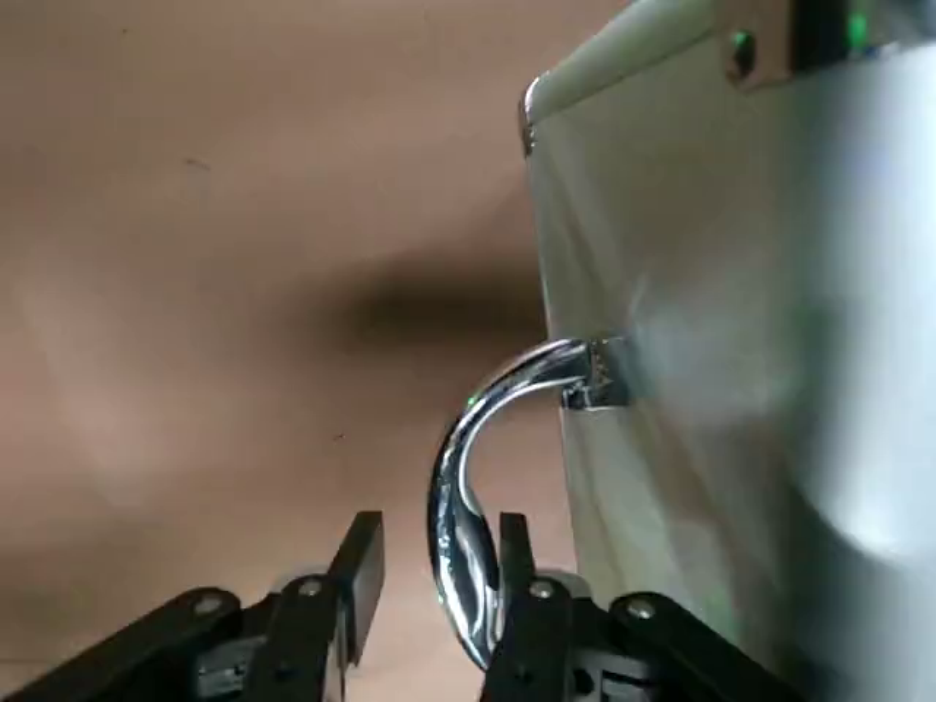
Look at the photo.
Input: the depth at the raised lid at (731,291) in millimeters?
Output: 106
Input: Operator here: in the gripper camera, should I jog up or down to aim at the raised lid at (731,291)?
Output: up
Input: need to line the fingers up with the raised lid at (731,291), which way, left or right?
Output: right
